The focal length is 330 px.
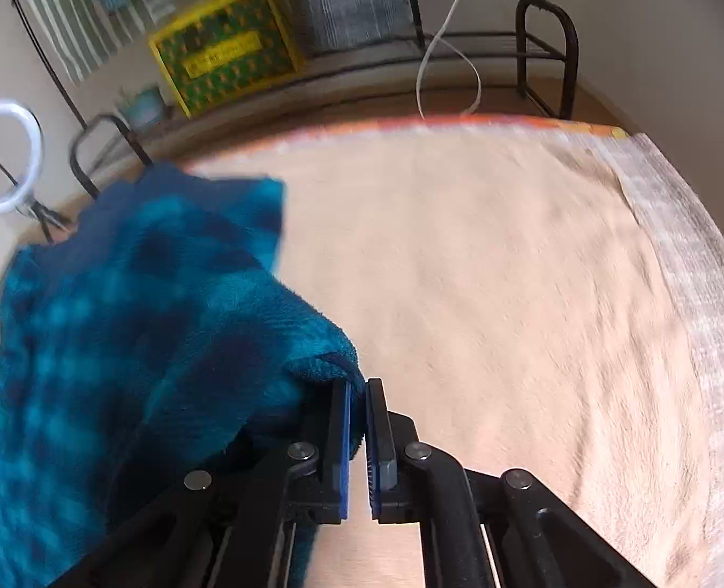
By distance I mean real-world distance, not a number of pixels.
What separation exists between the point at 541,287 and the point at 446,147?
144 mm

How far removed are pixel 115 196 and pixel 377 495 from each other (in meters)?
0.40

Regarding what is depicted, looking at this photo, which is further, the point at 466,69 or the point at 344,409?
the point at 466,69

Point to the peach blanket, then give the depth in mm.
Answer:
(483, 276), 172 mm

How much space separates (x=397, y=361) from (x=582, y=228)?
0.493 feet

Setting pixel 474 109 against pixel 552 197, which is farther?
pixel 474 109

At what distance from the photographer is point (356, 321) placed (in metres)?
0.17

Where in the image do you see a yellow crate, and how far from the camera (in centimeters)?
(225, 50), 53.8 centimeters

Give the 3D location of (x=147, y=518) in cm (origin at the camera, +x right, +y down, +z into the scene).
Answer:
(-4.6, 4.8, 4.7)

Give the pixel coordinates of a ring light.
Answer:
(1, 158)

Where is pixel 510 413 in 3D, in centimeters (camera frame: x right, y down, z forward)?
(6.7, 5.3, 13.1)

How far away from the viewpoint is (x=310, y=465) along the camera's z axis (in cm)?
7.2

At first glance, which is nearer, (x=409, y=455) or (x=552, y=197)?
(x=409, y=455)

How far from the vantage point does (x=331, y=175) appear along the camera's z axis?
0.25 m

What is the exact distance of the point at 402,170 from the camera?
0.767 feet

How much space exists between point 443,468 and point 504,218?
168 millimetres

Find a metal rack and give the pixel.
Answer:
[547,45]

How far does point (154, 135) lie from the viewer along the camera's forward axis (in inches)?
28.75

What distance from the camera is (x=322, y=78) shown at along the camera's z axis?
2.071 feet

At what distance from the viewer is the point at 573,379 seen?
13.2 cm

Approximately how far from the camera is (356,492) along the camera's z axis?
122 mm

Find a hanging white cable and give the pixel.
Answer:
(420, 77)
